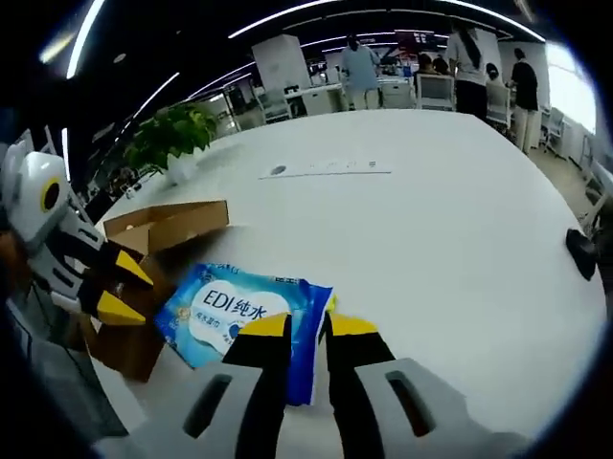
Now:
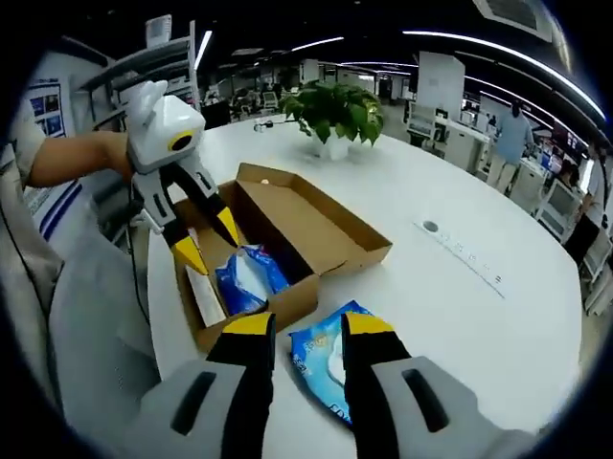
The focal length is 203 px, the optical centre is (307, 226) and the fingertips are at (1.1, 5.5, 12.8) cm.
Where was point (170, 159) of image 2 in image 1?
[50, 224]
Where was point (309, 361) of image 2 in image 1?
[178, 337]
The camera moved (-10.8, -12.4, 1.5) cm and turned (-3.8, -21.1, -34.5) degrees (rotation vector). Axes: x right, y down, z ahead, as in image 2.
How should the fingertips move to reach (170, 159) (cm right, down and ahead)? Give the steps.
Same point in image 1: (50, 224)
Lens distortion: too large to triangulate
Estimated depth ~ 16.3 cm
Right of the camera ~ -13.8 cm
Down from the camera ~ -6.8 cm
Offset = (right, down, depth) - fingertips = (-13.8, -6.8, 16.3) - (1.1, 5.5, 12.8) = (-14.9, -12.3, 3.5) cm
Between the fingers? no
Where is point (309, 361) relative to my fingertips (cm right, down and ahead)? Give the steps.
Same point in image 1: (178, 337)
Lens distortion: too large to triangulate
Estimated depth ~ 18.5 cm
Right of the camera ~ 0.3 cm
Down from the camera ~ 14.9 cm
Offset = (right, down, depth) - fingertips = (0.3, 14.9, 18.5) - (1.1, 5.5, 12.8) = (-0.8, 9.4, 5.7) cm
Between the fingers? no
